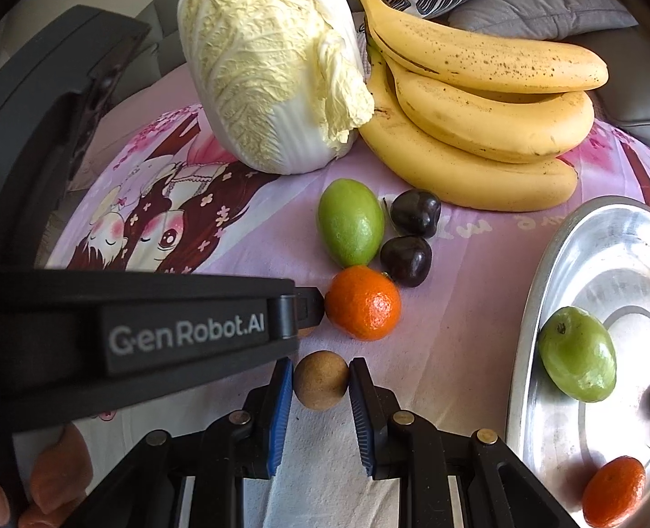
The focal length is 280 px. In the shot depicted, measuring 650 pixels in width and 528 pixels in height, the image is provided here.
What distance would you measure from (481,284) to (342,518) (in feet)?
0.470

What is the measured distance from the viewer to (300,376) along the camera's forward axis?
0.110 metres

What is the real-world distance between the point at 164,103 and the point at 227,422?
0.813m

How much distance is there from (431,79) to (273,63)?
0.091 meters

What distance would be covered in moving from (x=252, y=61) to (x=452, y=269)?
15.3 centimetres

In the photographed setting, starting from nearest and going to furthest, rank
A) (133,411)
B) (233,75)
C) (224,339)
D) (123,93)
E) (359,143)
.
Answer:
(224,339) → (233,75) → (133,411) → (359,143) → (123,93)

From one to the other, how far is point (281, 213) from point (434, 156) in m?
0.112

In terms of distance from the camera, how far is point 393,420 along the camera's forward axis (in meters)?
0.071

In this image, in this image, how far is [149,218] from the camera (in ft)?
0.819

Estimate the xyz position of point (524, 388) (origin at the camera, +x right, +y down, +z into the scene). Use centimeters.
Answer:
(7.8, 4.6, 7.9)

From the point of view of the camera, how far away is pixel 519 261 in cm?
13.5

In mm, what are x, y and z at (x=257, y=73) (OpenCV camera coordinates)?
(-33, -98, 115)

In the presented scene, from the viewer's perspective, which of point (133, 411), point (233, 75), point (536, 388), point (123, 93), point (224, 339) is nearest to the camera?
point (224, 339)

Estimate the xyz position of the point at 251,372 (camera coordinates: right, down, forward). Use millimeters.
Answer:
(-42, 61, 146)

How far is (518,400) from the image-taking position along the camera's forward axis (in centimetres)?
7.8

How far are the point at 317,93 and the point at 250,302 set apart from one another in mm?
128

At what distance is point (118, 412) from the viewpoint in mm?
151

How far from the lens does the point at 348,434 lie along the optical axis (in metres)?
0.117

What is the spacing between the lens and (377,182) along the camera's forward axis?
186 mm

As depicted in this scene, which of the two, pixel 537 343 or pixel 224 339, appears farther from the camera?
pixel 537 343

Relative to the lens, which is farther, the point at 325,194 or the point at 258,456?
the point at 325,194

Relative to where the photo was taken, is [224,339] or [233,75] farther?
[233,75]

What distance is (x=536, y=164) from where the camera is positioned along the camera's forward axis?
0.441 feet
